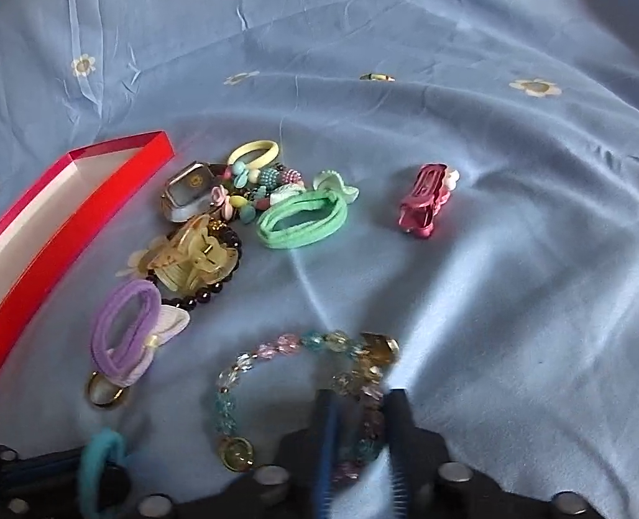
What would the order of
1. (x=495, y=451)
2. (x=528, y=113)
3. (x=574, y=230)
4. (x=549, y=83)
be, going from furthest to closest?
(x=549, y=83), (x=528, y=113), (x=574, y=230), (x=495, y=451)

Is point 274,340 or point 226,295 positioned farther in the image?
point 226,295

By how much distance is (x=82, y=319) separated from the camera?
0.636 ft

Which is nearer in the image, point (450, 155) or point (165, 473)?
point (165, 473)

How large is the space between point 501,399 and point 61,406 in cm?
18.7

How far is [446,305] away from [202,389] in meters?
0.096

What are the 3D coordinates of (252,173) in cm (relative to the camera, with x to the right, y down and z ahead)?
(-4.3, -5.5, 23.8)

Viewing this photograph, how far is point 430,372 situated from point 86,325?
18.5 cm

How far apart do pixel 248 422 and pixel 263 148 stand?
0.207 metres

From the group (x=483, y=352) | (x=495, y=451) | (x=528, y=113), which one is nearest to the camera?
(x=495, y=451)

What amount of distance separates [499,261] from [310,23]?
1.468 ft

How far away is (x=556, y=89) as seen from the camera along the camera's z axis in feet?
0.856

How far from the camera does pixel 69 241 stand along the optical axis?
251mm

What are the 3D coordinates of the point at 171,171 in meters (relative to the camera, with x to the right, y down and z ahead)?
(-0.128, -0.079, 0.309)

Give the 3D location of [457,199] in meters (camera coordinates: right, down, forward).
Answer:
(0.068, -0.031, 0.182)

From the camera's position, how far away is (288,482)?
0.232 feet

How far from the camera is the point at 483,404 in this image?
4.08 inches

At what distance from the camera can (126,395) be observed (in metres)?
0.141

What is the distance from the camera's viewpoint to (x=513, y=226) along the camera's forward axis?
15.5cm

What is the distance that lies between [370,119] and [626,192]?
0.174 metres

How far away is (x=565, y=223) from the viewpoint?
15.0 cm

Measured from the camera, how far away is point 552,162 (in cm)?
18.1

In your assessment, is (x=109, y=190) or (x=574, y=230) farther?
(x=109, y=190)
